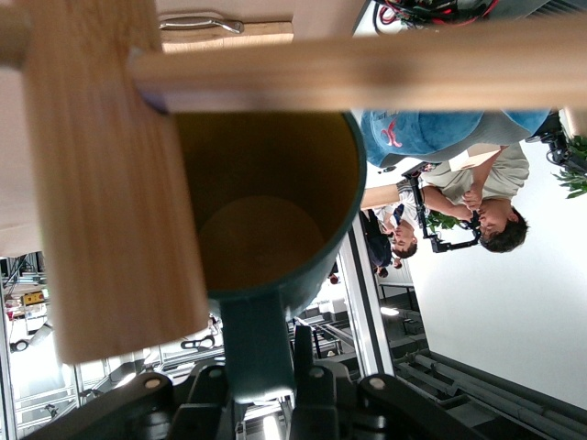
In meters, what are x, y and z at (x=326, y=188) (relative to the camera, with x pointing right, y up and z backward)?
(0.012, 0.014, -0.141)

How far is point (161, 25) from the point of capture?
373 millimetres

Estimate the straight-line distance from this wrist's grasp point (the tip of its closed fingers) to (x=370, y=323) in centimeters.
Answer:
39.1

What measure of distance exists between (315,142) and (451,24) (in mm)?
447

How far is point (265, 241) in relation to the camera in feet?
0.564

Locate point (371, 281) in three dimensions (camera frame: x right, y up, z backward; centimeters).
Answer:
(11.4, -8.7, -53.5)

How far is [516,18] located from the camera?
0.438 meters

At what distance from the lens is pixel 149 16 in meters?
0.062

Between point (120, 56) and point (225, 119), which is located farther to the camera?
point (225, 119)

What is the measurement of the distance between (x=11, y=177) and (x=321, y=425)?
2.805ft

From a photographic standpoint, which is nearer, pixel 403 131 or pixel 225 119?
pixel 225 119

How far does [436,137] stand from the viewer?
518mm

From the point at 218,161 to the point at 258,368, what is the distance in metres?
0.084

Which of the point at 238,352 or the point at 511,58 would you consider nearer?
the point at 511,58

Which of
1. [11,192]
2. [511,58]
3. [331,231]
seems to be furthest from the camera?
[11,192]

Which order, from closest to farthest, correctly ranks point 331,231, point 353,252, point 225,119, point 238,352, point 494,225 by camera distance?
point 238,352
point 225,119
point 331,231
point 353,252
point 494,225

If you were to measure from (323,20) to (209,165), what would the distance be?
0.371m

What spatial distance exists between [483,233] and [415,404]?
1.898 meters

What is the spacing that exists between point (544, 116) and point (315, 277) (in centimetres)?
61.7

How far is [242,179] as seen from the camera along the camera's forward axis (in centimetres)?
16.2

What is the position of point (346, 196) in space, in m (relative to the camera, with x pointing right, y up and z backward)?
(0.017, 0.009, -0.119)

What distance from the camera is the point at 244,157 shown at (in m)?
0.147

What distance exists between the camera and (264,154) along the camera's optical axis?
14.5cm

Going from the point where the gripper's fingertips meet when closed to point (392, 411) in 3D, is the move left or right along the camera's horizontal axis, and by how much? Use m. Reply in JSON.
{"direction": "right", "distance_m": 0.037}

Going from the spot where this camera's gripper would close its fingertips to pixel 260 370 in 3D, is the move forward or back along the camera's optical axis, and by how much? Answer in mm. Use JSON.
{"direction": "back", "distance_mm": 67}

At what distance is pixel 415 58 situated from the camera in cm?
4.8

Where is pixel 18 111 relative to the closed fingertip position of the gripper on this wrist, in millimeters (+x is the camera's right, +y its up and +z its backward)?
(-375, 218, -324)
